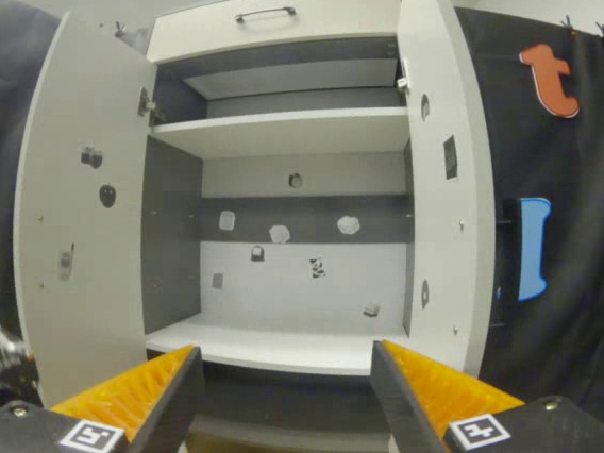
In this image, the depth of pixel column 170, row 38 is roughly 55.7cm.
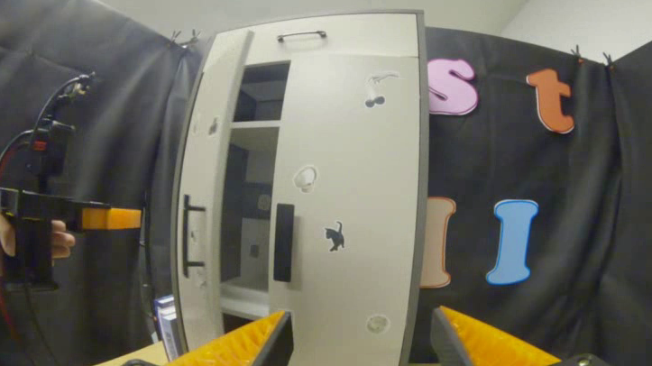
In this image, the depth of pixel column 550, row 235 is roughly 74.1cm.
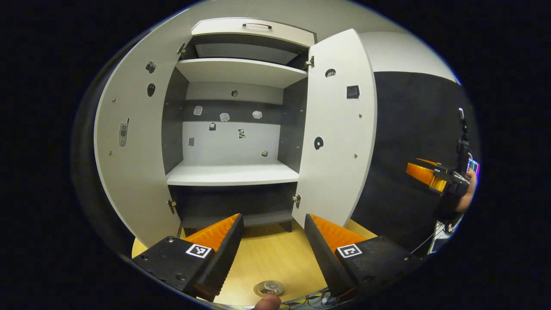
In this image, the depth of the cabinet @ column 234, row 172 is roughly 47.8cm.
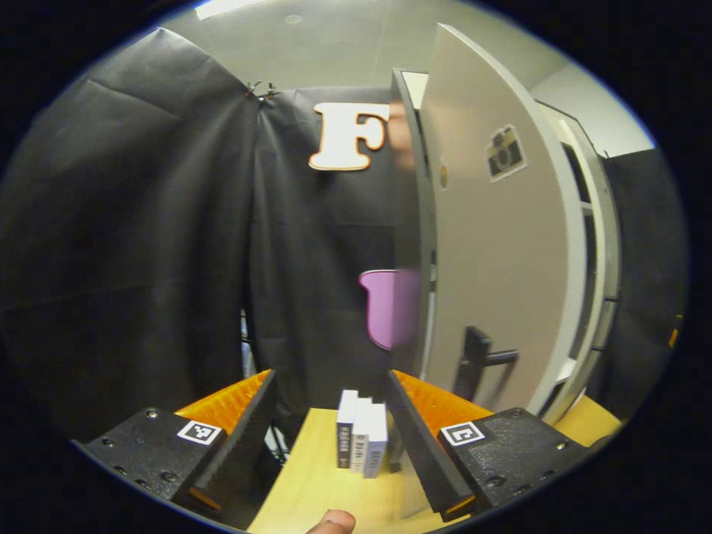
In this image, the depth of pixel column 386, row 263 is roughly 69.0cm.
